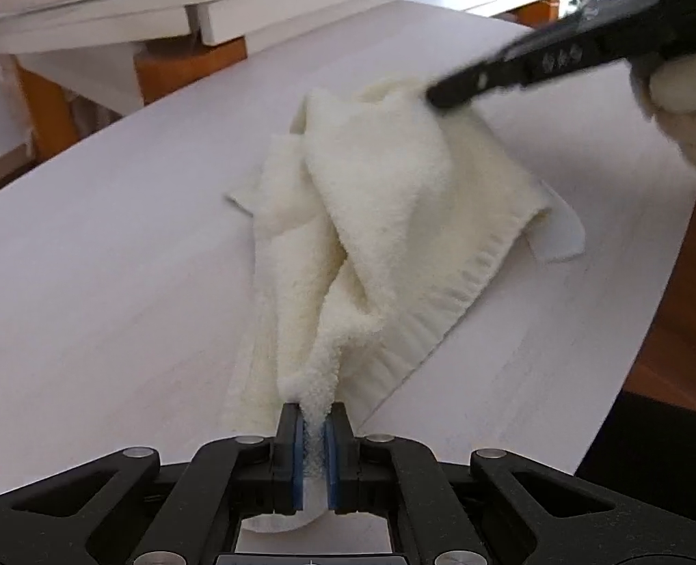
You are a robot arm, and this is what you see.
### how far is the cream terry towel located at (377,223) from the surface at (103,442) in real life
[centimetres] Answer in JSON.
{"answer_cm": 13.6}

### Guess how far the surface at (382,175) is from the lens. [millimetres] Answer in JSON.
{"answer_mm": 215}

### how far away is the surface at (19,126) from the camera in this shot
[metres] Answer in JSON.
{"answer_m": 1.510}

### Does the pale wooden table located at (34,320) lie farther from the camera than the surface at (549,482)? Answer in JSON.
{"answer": true}

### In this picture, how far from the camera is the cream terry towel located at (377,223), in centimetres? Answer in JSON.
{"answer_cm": 19.8}

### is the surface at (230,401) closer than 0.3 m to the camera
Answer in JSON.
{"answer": true}

